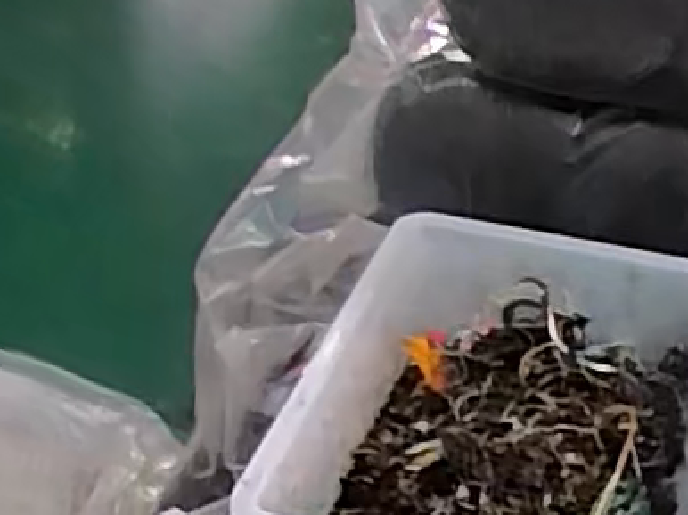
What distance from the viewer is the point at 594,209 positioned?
1.016 metres

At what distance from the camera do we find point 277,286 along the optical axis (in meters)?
1.414

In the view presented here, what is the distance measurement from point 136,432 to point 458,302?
1098mm

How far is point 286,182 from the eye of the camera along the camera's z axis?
5.463 feet

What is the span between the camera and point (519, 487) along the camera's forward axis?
2.257 ft

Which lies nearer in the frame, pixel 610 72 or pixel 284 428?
pixel 284 428

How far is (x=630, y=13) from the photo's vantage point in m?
0.904

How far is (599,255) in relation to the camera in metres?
0.859

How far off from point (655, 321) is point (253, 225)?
89.3 cm

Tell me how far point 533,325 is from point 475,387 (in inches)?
2.70

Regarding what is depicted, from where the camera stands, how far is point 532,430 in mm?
730

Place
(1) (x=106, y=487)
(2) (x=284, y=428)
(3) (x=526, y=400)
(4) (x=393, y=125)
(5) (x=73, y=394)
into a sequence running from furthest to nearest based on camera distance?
1. (5) (x=73, y=394)
2. (1) (x=106, y=487)
3. (4) (x=393, y=125)
4. (3) (x=526, y=400)
5. (2) (x=284, y=428)

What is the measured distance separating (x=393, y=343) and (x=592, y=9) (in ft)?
1.083

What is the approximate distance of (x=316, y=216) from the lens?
5.124 ft

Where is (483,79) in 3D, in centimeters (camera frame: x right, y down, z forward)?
(13.0, -16.5, 101.6)

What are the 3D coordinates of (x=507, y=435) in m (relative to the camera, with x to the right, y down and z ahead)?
(0.110, 0.120, 0.727)

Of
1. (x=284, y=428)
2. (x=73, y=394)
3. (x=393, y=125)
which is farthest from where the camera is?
(x=73, y=394)

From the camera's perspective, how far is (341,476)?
772 mm

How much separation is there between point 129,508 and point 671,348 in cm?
108.3

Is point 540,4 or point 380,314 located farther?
point 540,4

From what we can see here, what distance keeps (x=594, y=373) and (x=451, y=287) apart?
139 millimetres

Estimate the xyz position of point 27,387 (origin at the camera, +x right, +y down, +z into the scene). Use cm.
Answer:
(-49.8, 21.0, 181.7)
